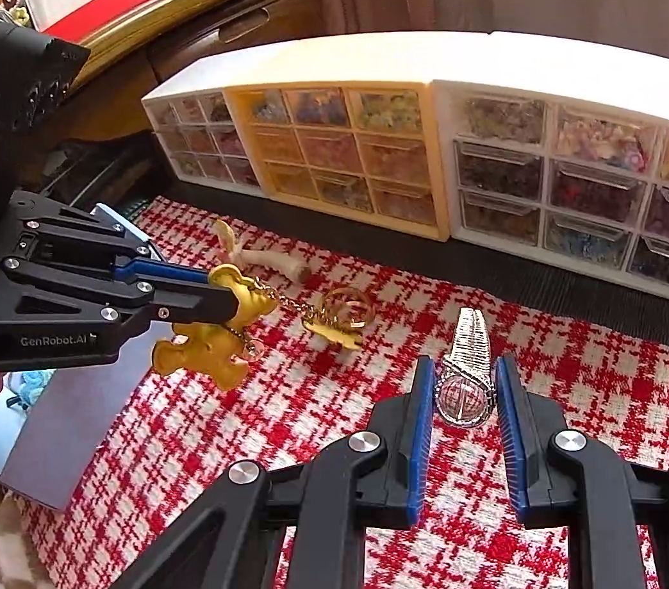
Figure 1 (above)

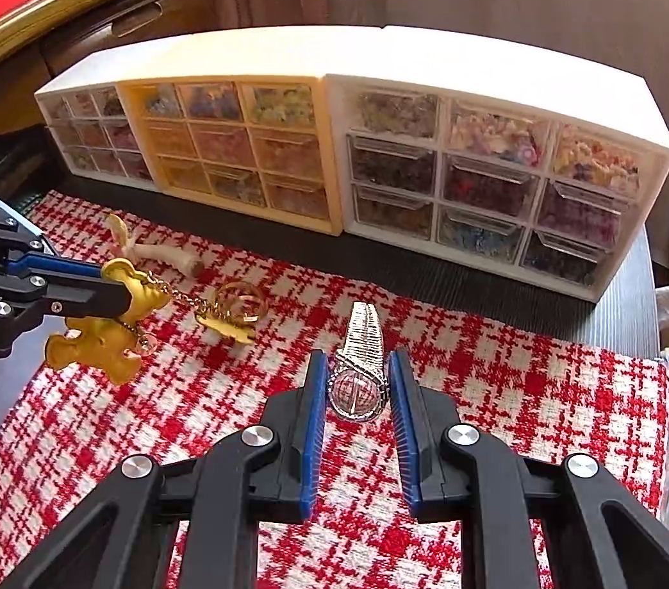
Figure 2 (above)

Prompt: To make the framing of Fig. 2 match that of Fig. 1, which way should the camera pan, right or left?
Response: left

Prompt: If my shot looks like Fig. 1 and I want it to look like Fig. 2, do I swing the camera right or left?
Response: right

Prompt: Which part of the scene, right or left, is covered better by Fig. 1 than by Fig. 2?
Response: left

